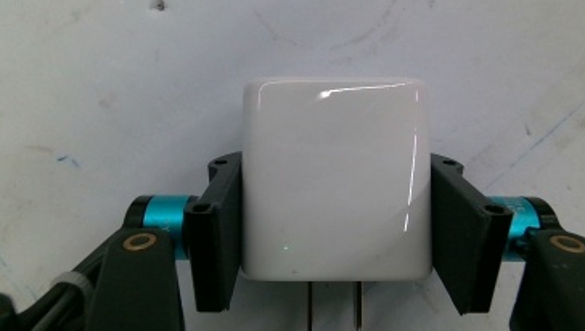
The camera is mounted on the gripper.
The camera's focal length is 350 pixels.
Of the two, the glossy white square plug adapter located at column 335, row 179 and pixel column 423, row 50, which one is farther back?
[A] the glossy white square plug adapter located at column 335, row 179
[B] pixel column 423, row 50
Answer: B
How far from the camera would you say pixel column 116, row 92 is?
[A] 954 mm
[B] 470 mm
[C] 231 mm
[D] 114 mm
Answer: D
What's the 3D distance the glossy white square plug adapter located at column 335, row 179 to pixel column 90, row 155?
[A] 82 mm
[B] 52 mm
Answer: A
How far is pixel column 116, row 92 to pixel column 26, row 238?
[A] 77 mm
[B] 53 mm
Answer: B
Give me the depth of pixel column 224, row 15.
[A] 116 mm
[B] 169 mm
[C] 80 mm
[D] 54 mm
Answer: A
